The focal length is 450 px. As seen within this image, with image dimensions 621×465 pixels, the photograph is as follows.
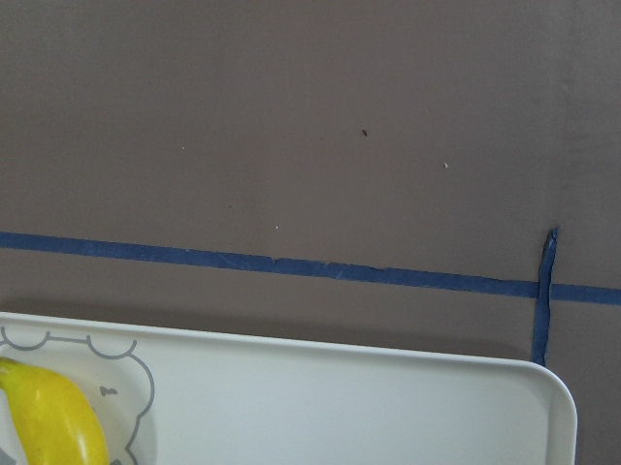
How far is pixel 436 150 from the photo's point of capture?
0.280 meters

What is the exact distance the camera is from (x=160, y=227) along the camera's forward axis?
283 millimetres

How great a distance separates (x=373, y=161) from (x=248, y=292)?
0.112 m

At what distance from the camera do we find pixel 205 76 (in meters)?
0.285

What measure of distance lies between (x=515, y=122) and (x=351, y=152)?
0.337ft

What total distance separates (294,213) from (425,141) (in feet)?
0.304

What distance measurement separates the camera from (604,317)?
10.78 inches

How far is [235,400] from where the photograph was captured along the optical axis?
0.906ft

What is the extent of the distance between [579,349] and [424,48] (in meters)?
0.208

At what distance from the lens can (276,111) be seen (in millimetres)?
283

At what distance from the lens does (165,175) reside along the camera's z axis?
284 millimetres

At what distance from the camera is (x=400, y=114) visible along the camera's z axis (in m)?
0.281

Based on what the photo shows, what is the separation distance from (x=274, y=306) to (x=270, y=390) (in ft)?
0.168

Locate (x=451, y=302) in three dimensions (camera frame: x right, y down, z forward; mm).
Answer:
(86, 42, 277)

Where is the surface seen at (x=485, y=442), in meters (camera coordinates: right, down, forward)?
(0.105, 0.125, 0.271)

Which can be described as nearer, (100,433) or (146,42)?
(100,433)

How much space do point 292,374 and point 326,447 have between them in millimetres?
48

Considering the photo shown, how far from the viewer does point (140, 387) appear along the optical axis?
278 mm

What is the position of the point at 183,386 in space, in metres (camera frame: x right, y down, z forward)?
(-0.078, 0.093, 0.277)
